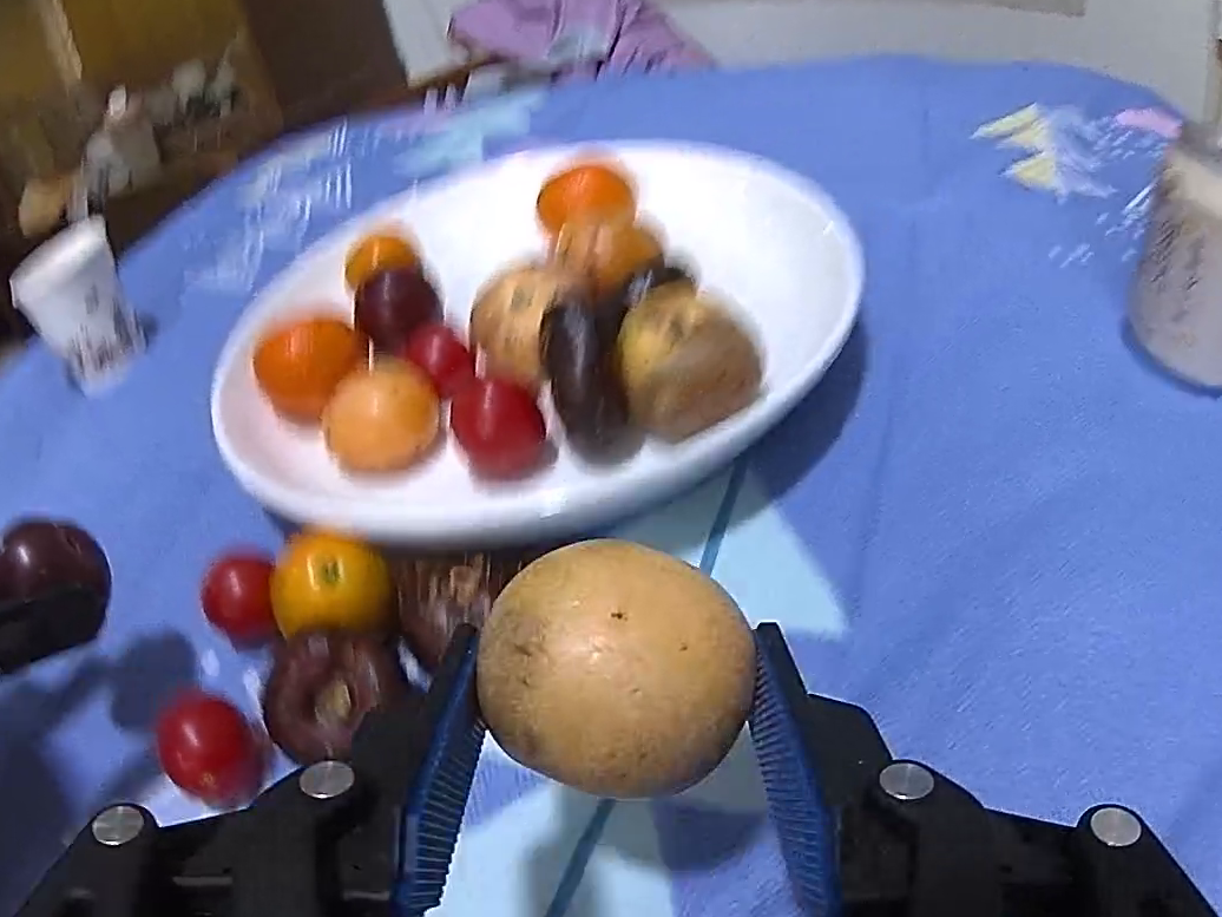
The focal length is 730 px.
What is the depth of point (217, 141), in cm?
108.6
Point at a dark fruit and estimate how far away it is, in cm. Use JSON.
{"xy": [330, 679], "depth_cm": 16.5}
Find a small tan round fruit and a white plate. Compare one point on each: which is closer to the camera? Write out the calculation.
Small tan round fruit: pixel (612, 653), depth ≈ 9.9 cm
White plate: pixel (756, 231), depth ≈ 29.9 cm
Comparison: 9.9 < 29.9
Closer: small tan round fruit
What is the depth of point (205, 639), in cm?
21.3
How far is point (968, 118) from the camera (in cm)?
41.0
